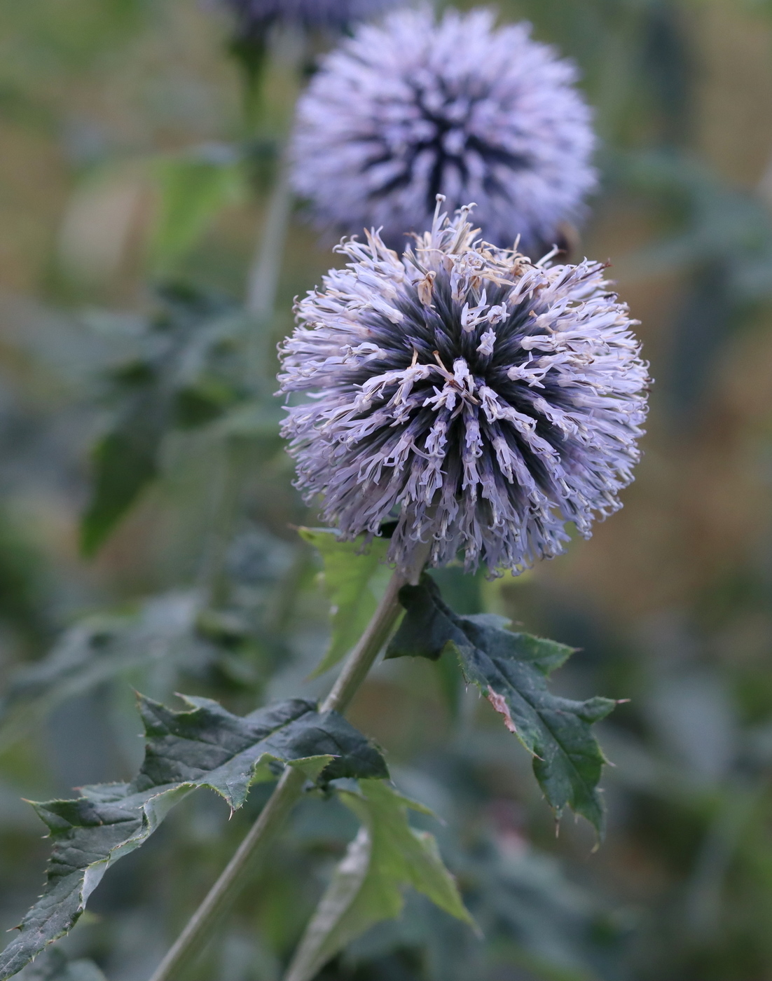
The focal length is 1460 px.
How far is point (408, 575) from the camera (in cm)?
15.2
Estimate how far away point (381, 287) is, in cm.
15.7
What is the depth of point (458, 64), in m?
0.222
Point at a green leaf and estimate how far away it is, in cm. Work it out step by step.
Pixel: (159, 401)
Edges: (83, 551), (214, 297)
Size in pixels = √((214 − 83)² + (551 − 297)²) = 286 px
True size ≈ 4.4 cm
Distance = focal length × true size ÷ size in pixels = 1460 × 4.4 ÷ 286 = 22.5 cm
